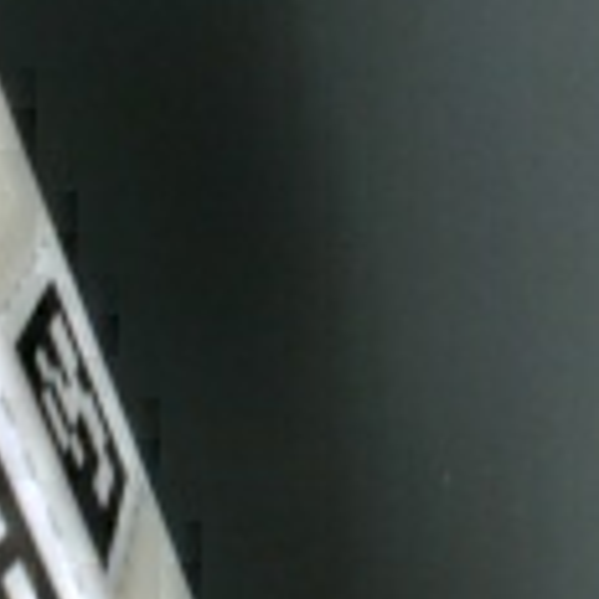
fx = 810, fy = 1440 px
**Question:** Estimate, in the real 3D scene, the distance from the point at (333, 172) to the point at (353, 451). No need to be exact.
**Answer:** 1 in.

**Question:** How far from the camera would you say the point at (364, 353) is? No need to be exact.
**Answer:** 5 in.

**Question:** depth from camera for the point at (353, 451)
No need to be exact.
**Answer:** 5 in.

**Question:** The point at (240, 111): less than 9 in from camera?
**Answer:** Yes.

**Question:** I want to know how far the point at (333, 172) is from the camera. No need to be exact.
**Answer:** 5 in.

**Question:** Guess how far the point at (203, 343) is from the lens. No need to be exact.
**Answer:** 5 in.

